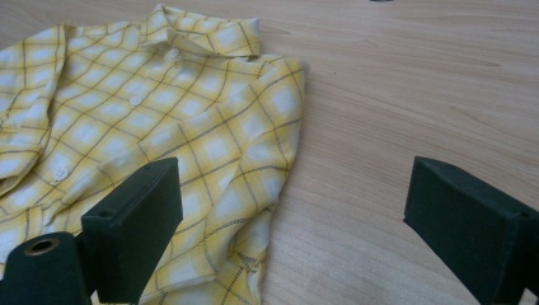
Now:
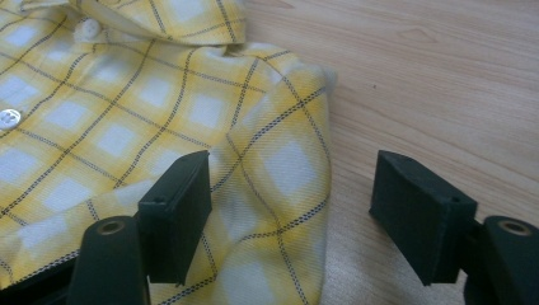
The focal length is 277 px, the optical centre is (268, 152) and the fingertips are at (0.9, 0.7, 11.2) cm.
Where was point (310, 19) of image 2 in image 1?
[299, 39]
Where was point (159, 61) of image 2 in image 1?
[211, 67]
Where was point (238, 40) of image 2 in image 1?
[255, 52]
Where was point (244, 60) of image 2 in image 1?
[258, 62]
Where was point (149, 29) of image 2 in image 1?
[207, 50]
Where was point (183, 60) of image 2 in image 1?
[225, 65]
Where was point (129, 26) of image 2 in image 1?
[196, 49]
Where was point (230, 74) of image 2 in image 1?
[250, 70]
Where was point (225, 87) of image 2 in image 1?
[248, 76]
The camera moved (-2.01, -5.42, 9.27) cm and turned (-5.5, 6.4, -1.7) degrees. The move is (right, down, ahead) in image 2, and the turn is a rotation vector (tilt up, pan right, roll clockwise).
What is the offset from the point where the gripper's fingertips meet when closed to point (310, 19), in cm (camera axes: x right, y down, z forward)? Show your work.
Same point in image 1: (299, 39)
Lens distortion: small
Corrected for the turn = (299, 39) rotated by (5.5, -6.4, 1.7) degrees = (272, 8)
Shift in x = 272 − 310 = -38 px
Pixels from centre = 272 − 268 = 4 px
Depth = (focal length × move right − pixels from centre × move ahead) / shift = (277 × (-2.01) − 4 × 9.27) / (-38) = (-556.77 − 37.08) / (-38) = -593.85 / (-38) = 15.6 cm
Right of the camera = (x − centre x) × depth / focal length = (310 − 268) × 15.6 / 277 = 2.4 cm
Down from the camera = (y − centre y) × depth / focal length = (19 − 152) × 15.6 / 277 = -7.5 cm
From the fingertips = (right, down, depth) − fingertips = (2.4, -7.5, 15.6) − (0.9, 0.7, 11.2) = (1.5, -8.2, 4.4) cm
Would closing now pinch that exact spot? no
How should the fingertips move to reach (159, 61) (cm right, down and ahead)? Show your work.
Same point in image 1: (211, 67)
Lens distortion: small
Corrected for the turn = (211, 67) rotated by (5.5, -6.4, 1.7) degrees = (178, 32)
Shift in y = 32 − 61 = -29 px
Pixels from centre = 32 − 152 = -120 px
Depth = (focal length × move down − pixels from centre × move ahead) / shift = (277 × (-5.42) − (-120) × 9.27) / (-29) = (-1501.34 − (-1112.4)) / (-29) = -388.94 / (-29) = 13.4 cm
Right of the camera = (x − centre x) × depth / focal length = (159 − 268) × 13.4 / 277 = -5.3 cm
Down from the camera = (y − centre y) × depth / focal length = (61 − 152) × 13.4 / 277 = -4.4 cm
From the fingertips = (right, down, depth) − fingertips = (-5.3, -4.4, 13.4) − (0.9, 0.7, 11.2) = (-6.2, -5.1, 2.2) cm
Would closing now pinch that exact spot? no
